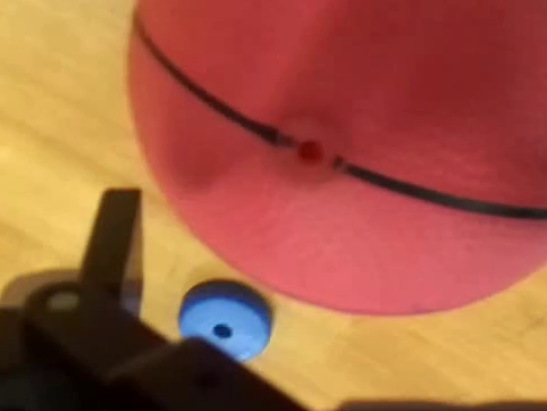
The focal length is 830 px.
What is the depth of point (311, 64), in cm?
16.3
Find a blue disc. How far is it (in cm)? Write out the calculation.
Pixel: (224, 317)
Opposite edges: (184, 298), (269, 334)
Apparent size = √((269 - 184)² + (334 - 298)²) = 92 px
True size ≈ 3.7 cm
Depth = focal length · true size / apparent size = 830 · 3.7 / 92 = 33.4 cm
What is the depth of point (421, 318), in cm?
33.0
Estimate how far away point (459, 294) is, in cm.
17.8
